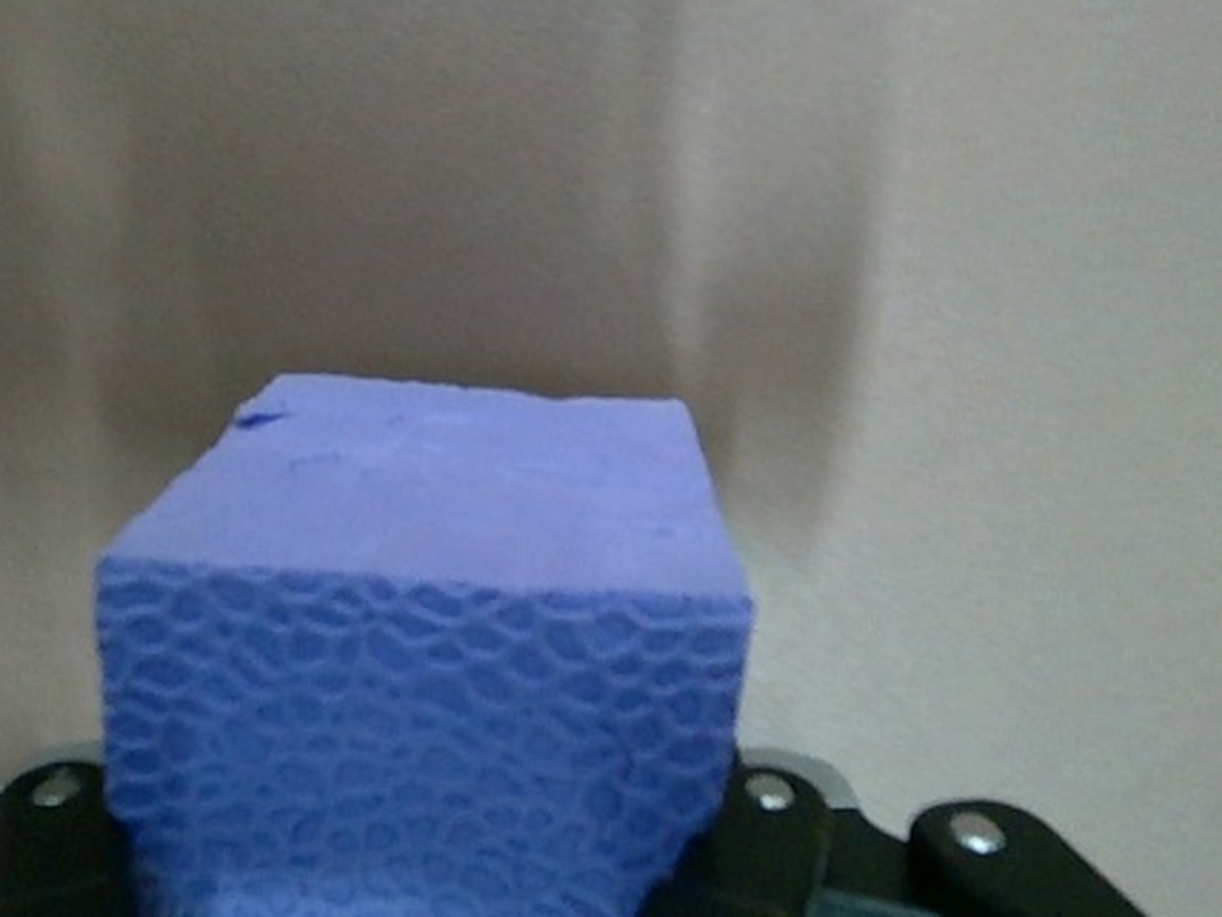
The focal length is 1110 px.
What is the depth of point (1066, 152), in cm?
15.4
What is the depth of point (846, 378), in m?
0.162
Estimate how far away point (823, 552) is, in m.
0.168
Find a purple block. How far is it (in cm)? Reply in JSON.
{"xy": [429, 624], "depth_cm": 10.3}
